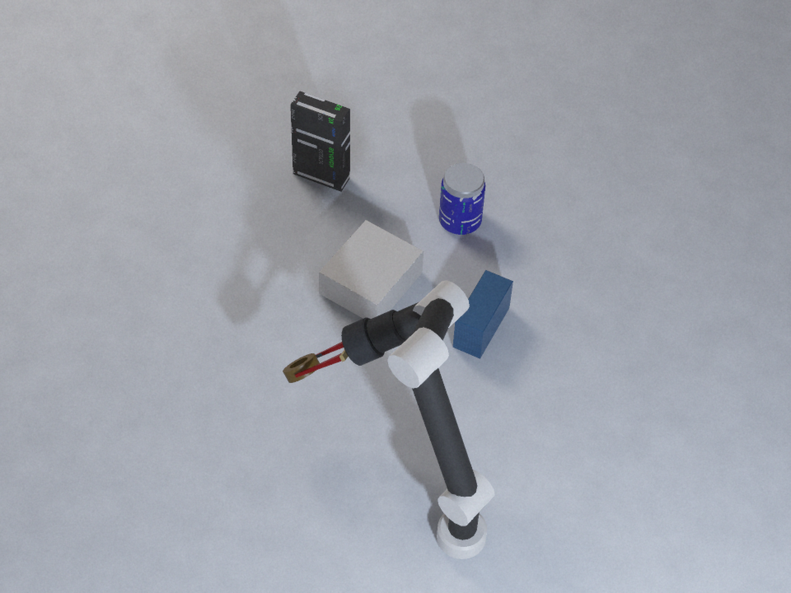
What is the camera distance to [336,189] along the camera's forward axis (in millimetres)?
2876

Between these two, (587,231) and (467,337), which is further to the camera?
(587,231)

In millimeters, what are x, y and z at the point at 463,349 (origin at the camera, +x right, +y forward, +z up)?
(111, 2673, -87)

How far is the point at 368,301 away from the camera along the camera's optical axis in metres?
2.666

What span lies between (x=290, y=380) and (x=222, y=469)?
0.616 feet

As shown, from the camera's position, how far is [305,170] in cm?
287.4

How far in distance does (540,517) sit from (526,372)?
26.7 cm

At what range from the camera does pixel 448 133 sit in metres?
2.967

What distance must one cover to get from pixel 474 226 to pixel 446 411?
63.0 cm

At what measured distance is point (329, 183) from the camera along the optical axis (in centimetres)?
287.3

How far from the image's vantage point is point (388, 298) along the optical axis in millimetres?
2688

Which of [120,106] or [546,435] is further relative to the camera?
[120,106]

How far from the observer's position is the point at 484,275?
105.41 inches

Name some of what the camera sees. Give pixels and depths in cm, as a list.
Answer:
- jar (461, 198): 274.8 cm
- block (483, 314): 263.0 cm

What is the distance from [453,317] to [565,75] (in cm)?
84.9

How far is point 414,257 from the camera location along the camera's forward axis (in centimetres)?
271.8

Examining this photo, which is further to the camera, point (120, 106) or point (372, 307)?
point (120, 106)

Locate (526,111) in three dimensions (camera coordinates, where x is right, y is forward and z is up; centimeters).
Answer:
(24.2, 300.4, 34.0)
